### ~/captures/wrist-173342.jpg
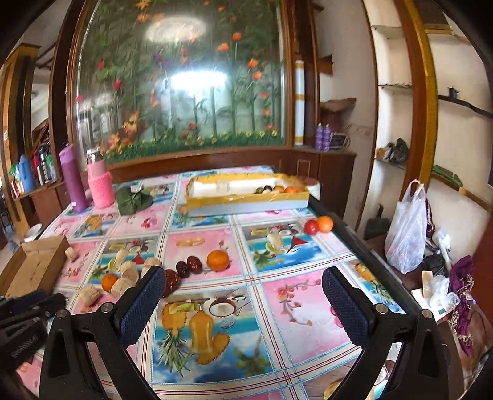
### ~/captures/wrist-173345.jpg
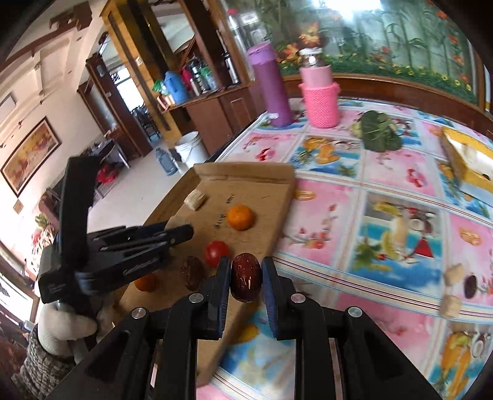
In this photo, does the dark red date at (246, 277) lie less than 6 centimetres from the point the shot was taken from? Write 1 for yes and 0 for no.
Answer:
0
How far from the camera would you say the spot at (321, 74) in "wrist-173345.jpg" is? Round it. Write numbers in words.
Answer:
Twenty-eight centimetres
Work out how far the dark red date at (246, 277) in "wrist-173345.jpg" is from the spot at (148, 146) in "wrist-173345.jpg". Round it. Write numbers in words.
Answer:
Three hundred ninety-seven centimetres
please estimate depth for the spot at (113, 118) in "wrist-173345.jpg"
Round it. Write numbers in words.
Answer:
Two hundred sixty-seven centimetres
